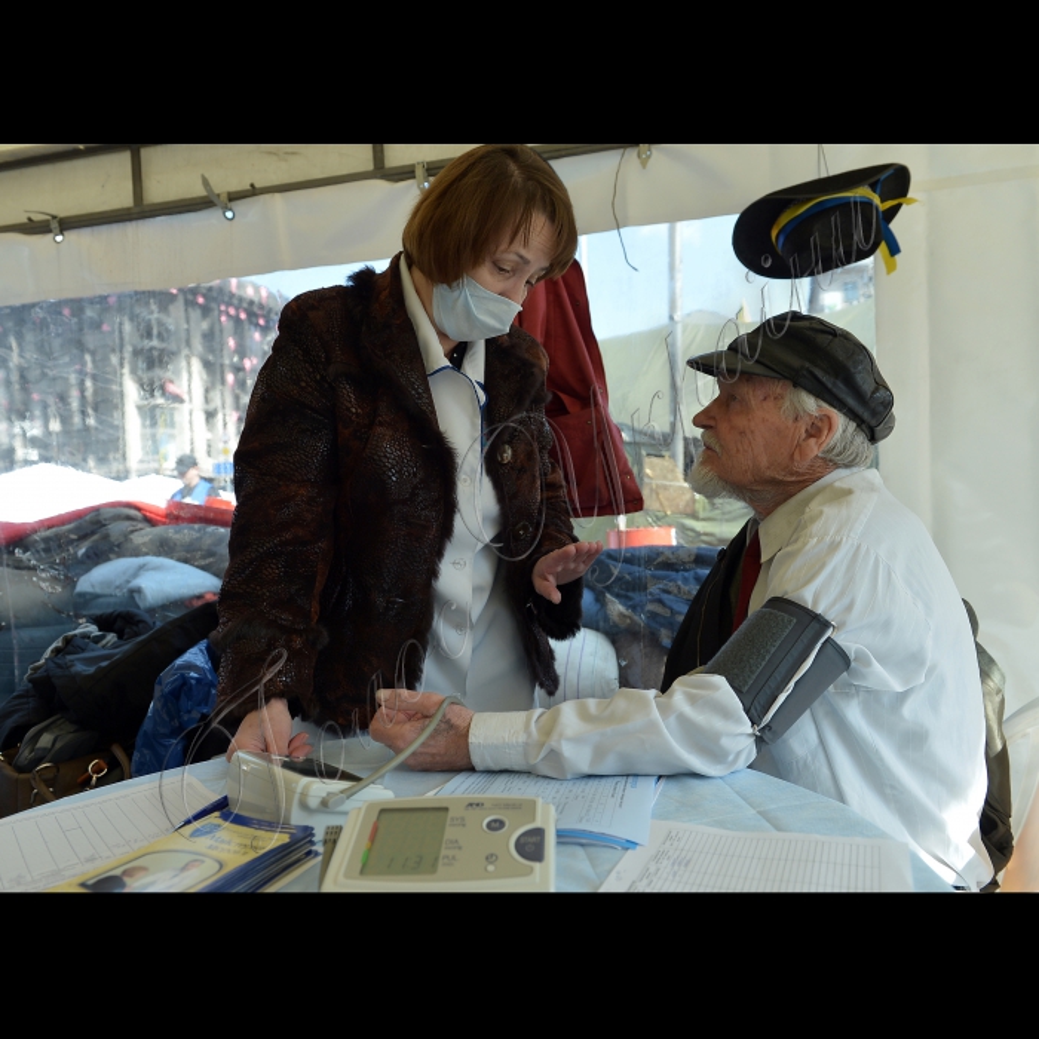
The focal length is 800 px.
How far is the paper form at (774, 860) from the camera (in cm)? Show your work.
Opposite edges: (622, 856), (908, 856)
Actual size across the line of sight ~ 29.7 cm
Size in pixels = 908 - 622 = 286 px
Depth = focal length * actual size / size in pixels = 800 * 29.7 / 286 = 83.1 cm
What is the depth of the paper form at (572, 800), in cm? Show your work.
Opposite edges: (435, 794), (655, 799)
Actual size across the line of sight ~ 28.6 cm
Size in pixels = sqrt((655 - 435)**2 + (799 - 794)**2) = 220 px
Depth = focal length * actual size / size in pixels = 800 * 28.6 / 220 = 104.0 cm
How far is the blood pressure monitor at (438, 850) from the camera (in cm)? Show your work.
Opposite edges: (336, 844), (556, 844)
Actual size across the line of sight ~ 20.6 cm
Size in pixels = 556 - 336 = 220 px
Depth = focal length * actual size / size in pixels = 800 * 20.6 / 220 = 74.9 cm
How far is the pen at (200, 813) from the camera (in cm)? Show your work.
Opposite edges: (178, 826), (228, 801)
Actual size across the line of sight ~ 7.0 cm
Size in pixels = sqrt((228 - 178)**2 + (826 - 801)**2) = 56 px
Depth = focal length * actual size / size in pixels = 800 * 7.0 / 56 = 100.0 cm
